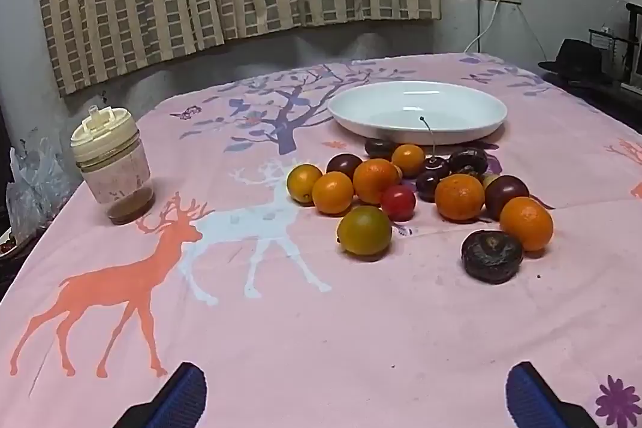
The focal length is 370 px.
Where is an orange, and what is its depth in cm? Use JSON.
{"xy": [527, 224], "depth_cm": 25.7}
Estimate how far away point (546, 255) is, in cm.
26.9
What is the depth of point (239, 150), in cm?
47.1
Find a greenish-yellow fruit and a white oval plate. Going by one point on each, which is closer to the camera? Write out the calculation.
Greenish-yellow fruit: pixel (363, 231), depth ≈ 27.3 cm
White oval plate: pixel (416, 109), depth ≈ 54.1 cm
Depths: 27.3 < 54.1
Answer: greenish-yellow fruit
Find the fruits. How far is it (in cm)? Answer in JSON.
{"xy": [420, 193], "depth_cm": 34.2}
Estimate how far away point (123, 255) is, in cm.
31.6
